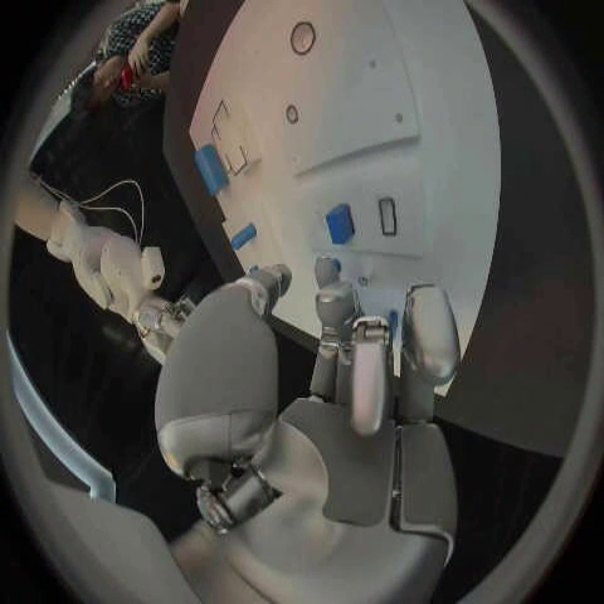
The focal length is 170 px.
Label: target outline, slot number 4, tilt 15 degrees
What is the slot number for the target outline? Slot number 4
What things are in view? A grey robot hand, a white robot arm, a white table with blue blocks and outlined shapes, and a person are in view.
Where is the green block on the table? There is no green block on the table; the blocks there are blue.
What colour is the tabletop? The tabletop is white.
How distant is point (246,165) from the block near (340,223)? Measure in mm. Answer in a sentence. The direct distance between the block near (340,223) and point (246,165) works out to 124 mm.
